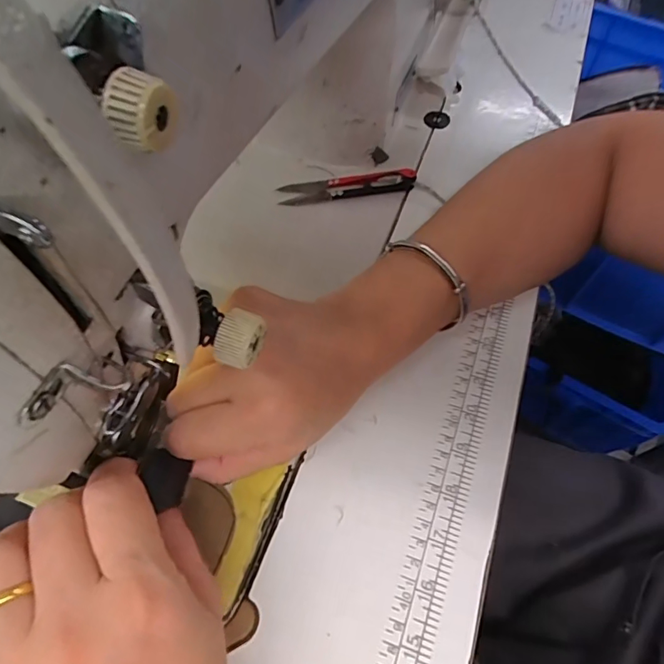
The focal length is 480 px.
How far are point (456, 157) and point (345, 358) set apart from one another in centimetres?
30.0

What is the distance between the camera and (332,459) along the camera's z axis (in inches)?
10.89

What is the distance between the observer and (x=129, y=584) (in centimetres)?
16.0

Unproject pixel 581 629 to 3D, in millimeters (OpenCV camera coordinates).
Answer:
(183, 218, 354)

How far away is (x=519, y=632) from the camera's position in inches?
15.34

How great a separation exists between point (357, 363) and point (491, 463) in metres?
0.10

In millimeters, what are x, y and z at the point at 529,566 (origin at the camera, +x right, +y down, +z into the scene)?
(164, 195, 402)

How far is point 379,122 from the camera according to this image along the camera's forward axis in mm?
366

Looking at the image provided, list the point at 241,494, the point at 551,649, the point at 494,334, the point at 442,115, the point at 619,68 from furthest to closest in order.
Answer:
the point at 619,68 → the point at 442,115 → the point at 551,649 → the point at 494,334 → the point at 241,494

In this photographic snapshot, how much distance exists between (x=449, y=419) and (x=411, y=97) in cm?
29.7

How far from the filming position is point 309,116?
0.36 m

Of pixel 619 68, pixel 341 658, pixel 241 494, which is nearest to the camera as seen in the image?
pixel 341 658

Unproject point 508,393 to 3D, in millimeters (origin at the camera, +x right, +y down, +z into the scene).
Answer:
(109, 38, 298)

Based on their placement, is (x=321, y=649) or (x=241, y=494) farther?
(x=241, y=494)

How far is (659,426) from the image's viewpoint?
715mm

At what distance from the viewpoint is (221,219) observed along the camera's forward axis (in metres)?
0.36

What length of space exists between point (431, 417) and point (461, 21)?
1.052 feet

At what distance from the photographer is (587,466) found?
17.81 inches

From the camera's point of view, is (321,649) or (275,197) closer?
(321,649)

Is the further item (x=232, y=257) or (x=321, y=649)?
(x=232, y=257)

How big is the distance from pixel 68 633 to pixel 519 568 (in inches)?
14.32

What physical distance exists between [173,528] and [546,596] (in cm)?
33.1

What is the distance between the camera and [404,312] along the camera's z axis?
0.860ft
